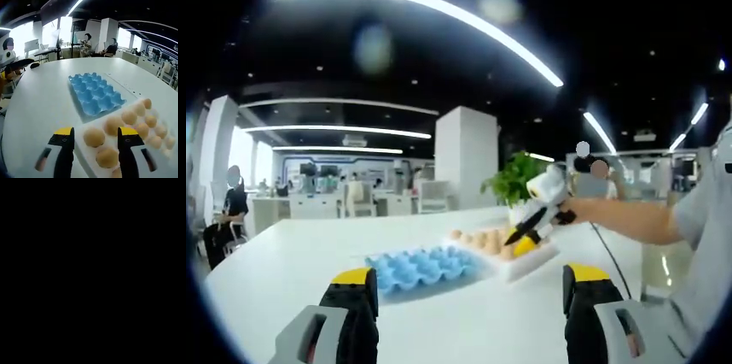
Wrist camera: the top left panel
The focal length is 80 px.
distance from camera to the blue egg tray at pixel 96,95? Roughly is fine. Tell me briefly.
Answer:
I'd estimate 241 millimeters.
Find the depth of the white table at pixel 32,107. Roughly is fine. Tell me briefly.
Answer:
222 millimeters.
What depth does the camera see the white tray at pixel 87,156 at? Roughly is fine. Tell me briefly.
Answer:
That's 103 millimeters.
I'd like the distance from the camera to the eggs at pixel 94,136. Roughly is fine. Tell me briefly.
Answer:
131 millimeters from the camera.
